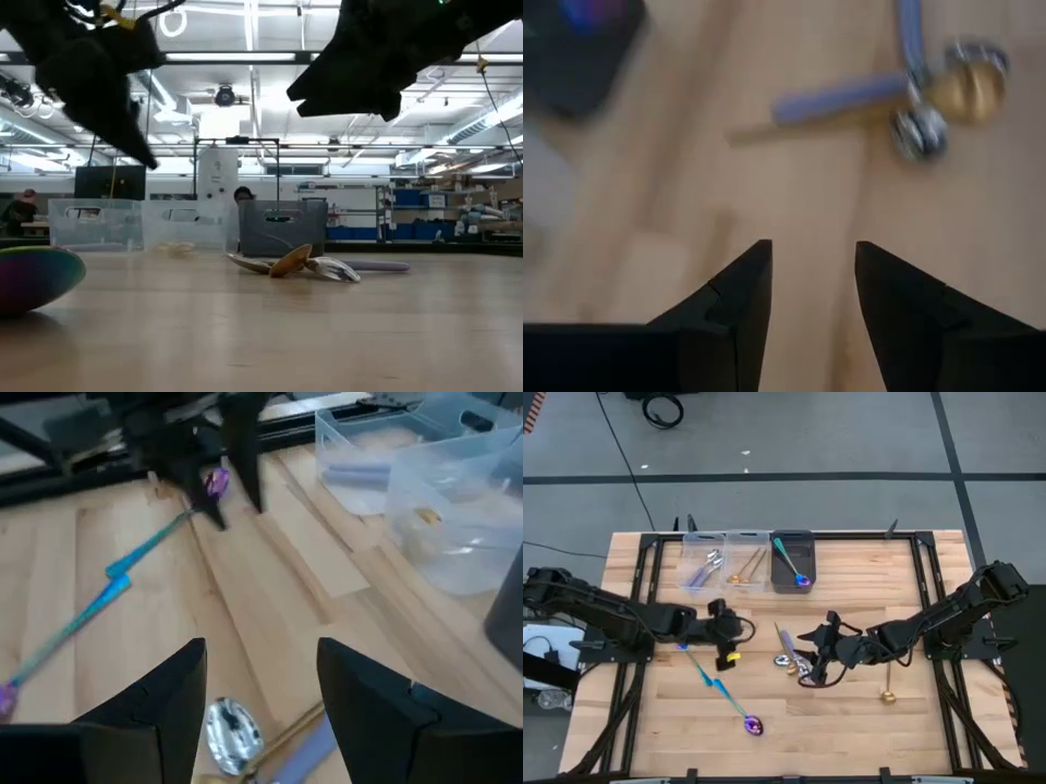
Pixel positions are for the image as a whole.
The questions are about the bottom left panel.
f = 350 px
- fingertips to the silver bowl at 235,726: 146 millimeters
